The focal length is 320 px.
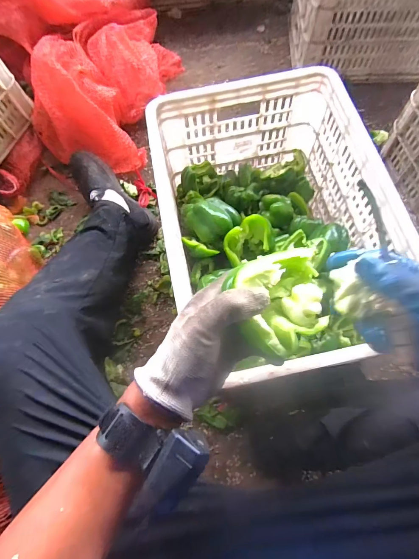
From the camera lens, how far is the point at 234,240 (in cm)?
57.8

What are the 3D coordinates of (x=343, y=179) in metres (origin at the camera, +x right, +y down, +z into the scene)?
(0.253, -0.189, 0.601)

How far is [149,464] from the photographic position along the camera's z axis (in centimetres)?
25.5

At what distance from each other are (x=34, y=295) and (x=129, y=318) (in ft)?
0.872

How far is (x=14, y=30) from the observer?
0.870m

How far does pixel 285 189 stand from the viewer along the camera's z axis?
0.710 m

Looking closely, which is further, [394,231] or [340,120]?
[340,120]

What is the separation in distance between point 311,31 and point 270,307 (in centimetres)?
92.8

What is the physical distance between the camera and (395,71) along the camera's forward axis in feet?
3.022

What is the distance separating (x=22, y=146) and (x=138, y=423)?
92.2 centimetres

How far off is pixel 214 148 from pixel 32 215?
512 millimetres

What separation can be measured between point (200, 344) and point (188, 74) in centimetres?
104.3

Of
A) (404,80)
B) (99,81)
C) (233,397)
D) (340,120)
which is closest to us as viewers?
(340,120)

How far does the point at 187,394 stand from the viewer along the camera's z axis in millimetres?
273

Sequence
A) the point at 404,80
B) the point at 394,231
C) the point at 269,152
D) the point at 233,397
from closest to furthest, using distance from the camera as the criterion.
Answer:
the point at 394,231 < the point at 233,397 < the point at 269,152 < the point at 404,80

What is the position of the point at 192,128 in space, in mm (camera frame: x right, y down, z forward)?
(-35, -306, 643)

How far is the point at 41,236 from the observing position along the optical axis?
2.695 ft

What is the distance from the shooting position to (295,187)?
0.700m

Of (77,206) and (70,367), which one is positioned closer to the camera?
(70,367)

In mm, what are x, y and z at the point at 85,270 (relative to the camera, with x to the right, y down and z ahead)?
(-213, -15, 548)

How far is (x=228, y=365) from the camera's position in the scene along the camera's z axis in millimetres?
312

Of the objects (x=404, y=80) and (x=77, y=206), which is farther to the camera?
(x=404, y=80)

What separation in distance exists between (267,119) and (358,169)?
23.0 cm
